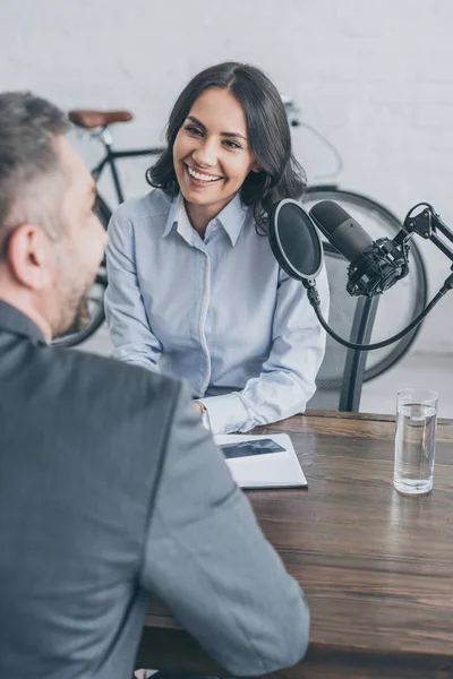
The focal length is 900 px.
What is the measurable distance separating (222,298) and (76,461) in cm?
108

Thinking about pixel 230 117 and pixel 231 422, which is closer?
pixel 231 422

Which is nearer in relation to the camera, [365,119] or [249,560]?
[249,560]

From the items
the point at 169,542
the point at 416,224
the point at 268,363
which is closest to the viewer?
the point at 169,542

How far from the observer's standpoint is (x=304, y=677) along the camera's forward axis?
90 centimetres

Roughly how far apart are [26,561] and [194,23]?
2.92 metres

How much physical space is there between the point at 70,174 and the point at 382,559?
0.56 meters

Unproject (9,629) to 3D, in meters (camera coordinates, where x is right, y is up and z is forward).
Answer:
(-0.17, -0.23, 0.72)

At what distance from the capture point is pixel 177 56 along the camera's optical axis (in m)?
3.34

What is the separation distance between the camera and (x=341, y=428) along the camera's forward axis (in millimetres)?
1438

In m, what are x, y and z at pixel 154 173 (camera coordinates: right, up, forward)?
(-0.15, 0.35, 1.89)

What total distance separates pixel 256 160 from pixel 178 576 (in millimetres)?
1191

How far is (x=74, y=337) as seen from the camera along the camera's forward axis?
352 centimetres

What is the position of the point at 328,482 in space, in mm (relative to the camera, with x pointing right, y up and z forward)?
(142, -199, 1245)

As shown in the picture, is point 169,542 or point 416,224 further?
point 416,224

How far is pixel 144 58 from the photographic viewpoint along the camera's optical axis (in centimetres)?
336

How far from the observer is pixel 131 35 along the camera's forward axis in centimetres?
334

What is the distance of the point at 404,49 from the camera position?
10.5ft

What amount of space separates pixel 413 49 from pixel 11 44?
151cm

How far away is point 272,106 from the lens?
1.77m

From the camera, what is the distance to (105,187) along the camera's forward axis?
3.50 metres

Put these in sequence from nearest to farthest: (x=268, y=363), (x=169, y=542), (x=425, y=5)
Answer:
(x=169, y=542) → (x=268, y=363) → (x=425, y=5)

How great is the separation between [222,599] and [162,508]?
0.12 m
